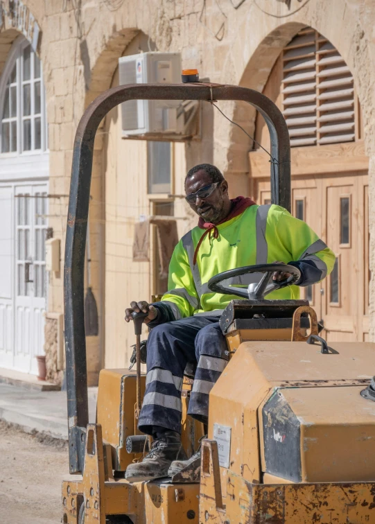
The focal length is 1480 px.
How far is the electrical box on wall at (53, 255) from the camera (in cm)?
1734.7
